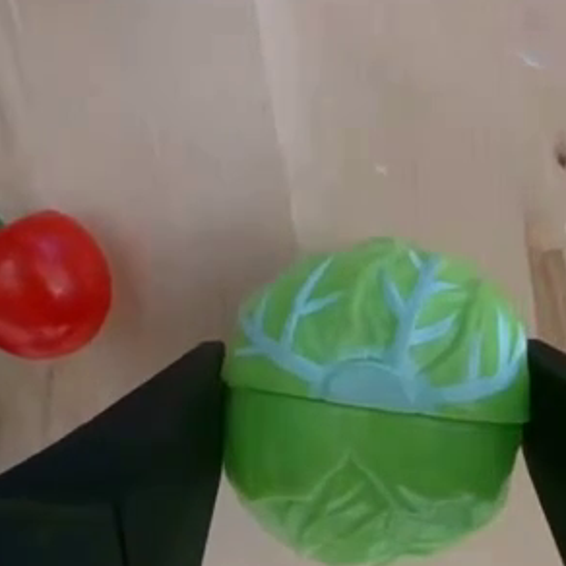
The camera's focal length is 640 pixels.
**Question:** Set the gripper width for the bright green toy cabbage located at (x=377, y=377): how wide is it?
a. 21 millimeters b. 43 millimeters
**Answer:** b. 43 millimeters

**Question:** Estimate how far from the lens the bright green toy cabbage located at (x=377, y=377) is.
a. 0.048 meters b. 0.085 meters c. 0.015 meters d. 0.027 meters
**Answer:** b. 0.085 meters

